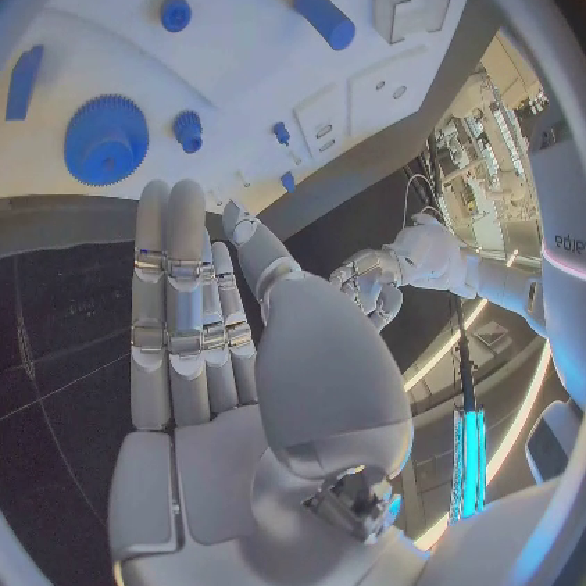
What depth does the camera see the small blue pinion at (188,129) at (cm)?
10.3
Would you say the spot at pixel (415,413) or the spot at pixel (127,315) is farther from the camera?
spot at pixel (415,413)
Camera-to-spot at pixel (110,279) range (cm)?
49.3
